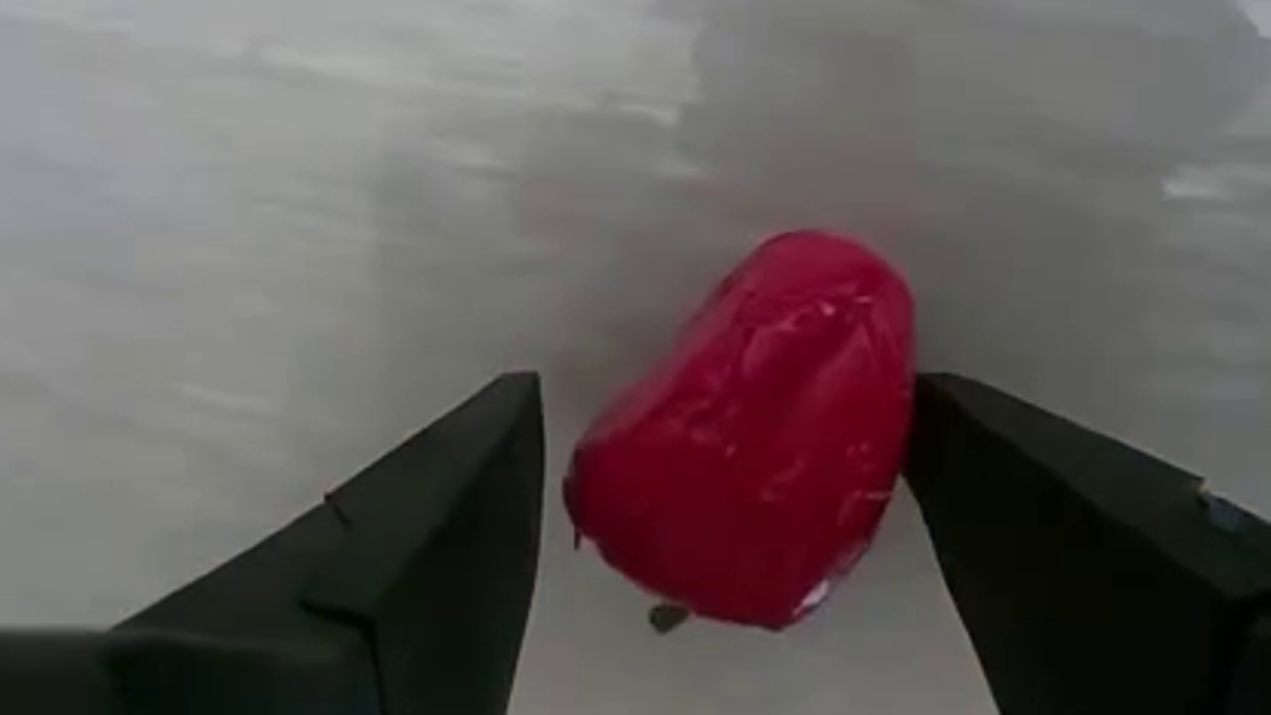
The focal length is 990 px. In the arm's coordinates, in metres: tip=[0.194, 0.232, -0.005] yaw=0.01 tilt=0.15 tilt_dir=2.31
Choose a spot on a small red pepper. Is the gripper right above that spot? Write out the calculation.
Small red pepper: pixel (753, 429)
Spot straight below the gripper: (722, 427)
Offset right in the image ≈ 0.003 m
Offset up in the image ≈ 0.009 m
Image right, in the arm's axes = (cos(yaw), sin(yaw)) = (cos(0.01), sin(0.01)) = (1.000, 0.010)
Image up, in the arm's axes = (-sin(yaw), cos(yaw)) = (-0.010, 1.000)
Move = offset right × image right + offset up × image up = 0.003 × (1.000, 0.010) + 0.009 × (-0.010, 1.000) = (0.003, 0.009) m
Target = tip + move = (0.194, 0.232) + (0.003, 0.009) = (0.197, 0.241) m
Distance to move = √(0.003² + 0.009²) = 0.009 m
Lined up (within 0.02 m)? 0.009 < 0.02, so yes
